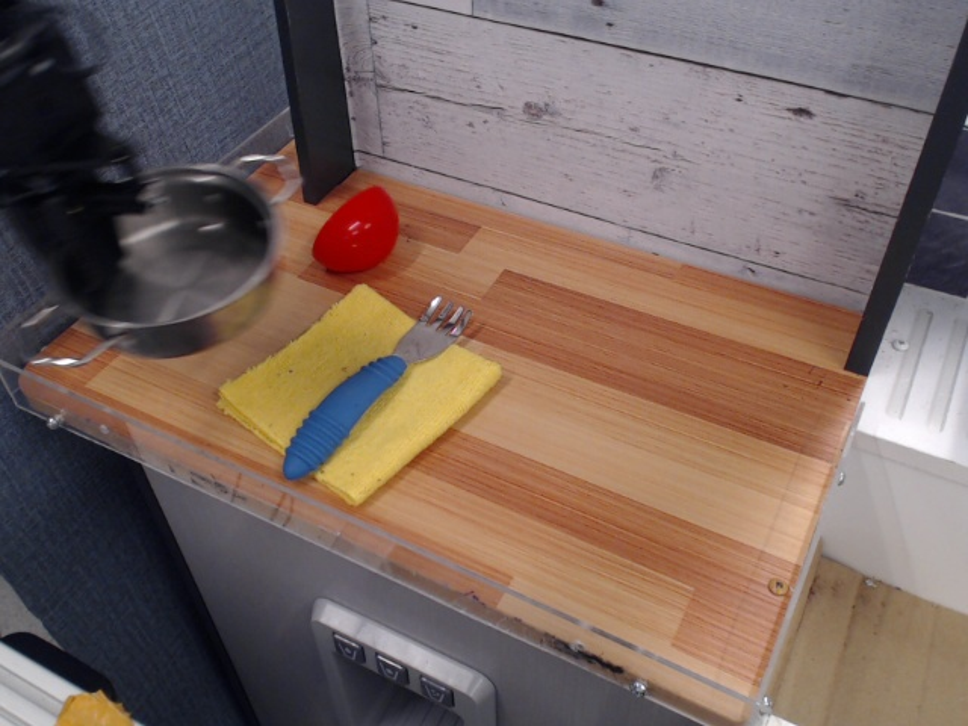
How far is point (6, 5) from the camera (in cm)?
34.5
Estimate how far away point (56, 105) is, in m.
0.376
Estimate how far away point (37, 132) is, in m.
0.367
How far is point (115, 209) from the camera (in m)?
0.387
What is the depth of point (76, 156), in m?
0.372
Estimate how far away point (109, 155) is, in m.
0.368
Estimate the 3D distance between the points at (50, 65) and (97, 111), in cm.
3.0
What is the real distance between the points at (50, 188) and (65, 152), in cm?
2.5
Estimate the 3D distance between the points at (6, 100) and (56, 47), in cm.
3.6
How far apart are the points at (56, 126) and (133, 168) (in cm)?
3.8
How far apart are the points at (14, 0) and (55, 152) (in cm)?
5.8
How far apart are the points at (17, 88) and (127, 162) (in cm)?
4.8
